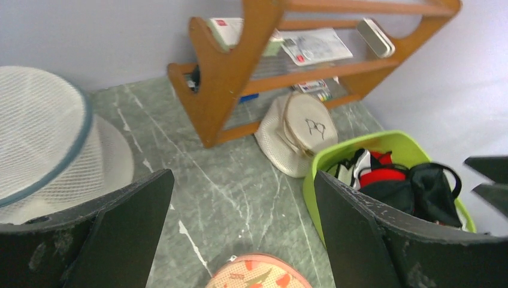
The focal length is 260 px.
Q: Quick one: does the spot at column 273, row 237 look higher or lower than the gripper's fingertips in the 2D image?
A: In the 2D image, the spot at column 273, row 237 appears lower than the gripper's fingertips.
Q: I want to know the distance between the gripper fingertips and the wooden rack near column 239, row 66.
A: 20.6 cm away.
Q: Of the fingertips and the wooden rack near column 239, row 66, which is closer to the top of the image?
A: The wooden rack near column 239, row 66 is nearer the top of the image than the fingertips.
